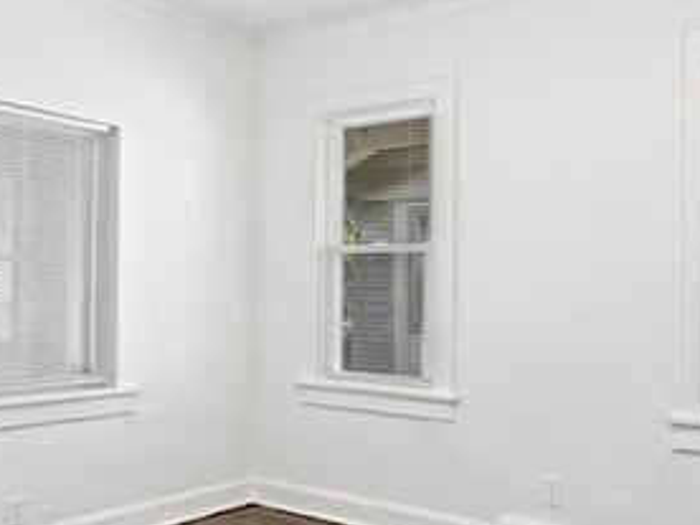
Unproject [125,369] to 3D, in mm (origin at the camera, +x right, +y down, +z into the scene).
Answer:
(-1113, 550, 4342)

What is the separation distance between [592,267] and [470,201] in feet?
2.42

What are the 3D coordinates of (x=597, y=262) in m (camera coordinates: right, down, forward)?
(1.10, 0.00, 3.48)

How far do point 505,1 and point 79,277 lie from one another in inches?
98.5

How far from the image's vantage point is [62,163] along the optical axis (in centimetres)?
424

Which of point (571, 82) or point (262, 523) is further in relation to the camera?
point (262, 523)

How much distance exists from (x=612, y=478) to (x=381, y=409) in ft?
4.32

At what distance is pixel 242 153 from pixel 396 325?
1427mm

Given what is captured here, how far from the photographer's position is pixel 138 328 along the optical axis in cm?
440

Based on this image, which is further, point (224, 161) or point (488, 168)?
point (224, 161)

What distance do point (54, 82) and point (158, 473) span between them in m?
2.02

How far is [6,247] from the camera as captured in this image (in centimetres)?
402

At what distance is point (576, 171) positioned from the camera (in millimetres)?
3565

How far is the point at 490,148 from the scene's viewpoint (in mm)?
3888

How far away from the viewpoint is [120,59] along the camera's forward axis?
4342 millimetres

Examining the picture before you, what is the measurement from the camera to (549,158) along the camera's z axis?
366 cm

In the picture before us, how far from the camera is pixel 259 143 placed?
498 cm

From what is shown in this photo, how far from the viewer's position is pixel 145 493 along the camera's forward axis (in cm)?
440

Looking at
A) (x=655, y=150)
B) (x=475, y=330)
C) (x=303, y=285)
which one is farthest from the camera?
(x=303, y=285)

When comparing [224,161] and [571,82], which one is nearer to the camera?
[571,82]

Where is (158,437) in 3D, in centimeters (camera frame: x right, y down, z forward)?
(-98, 93, 446)

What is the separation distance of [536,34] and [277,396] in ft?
8.13

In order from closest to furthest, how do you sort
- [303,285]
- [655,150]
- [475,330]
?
[655,150], [475,330], [303,285]
